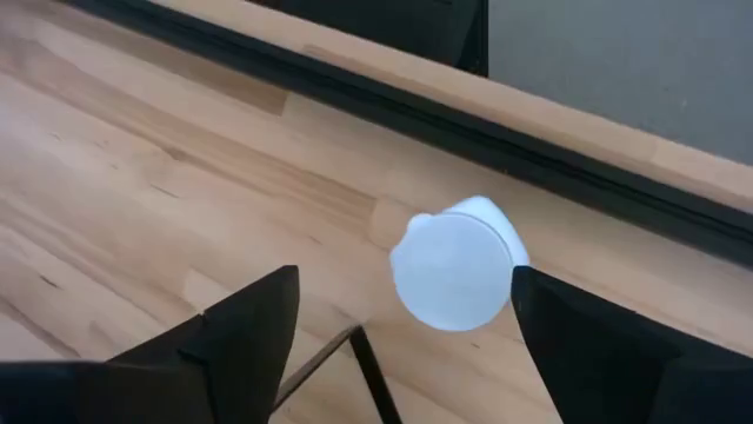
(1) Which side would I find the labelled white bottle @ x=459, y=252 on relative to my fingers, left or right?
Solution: right
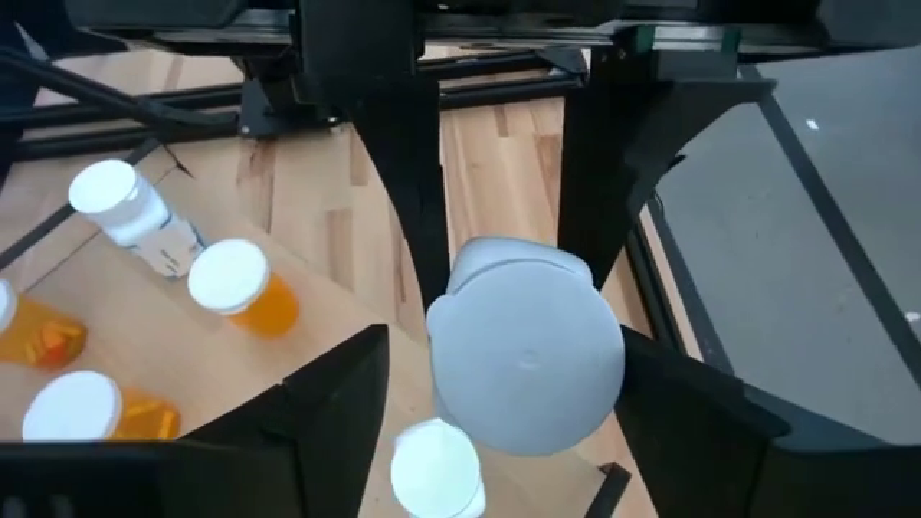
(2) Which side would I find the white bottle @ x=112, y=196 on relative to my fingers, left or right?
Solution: left
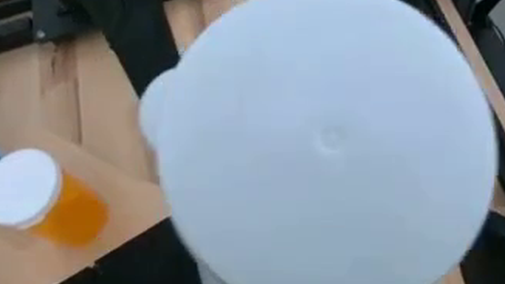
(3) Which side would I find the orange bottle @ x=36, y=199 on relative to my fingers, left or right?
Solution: left
